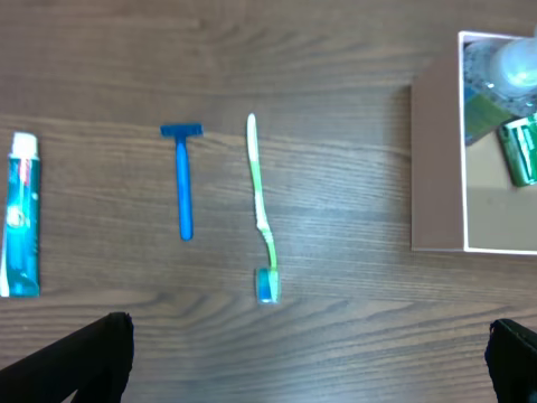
Input: Length of the toothpaste tube at (18, 284) (longest side)? I need it in metres.
Output: 0.147 m
Input: How far back from the lens is the toothpaste tube at (18, 284)? I need it in metres.
Output: 0.321 m
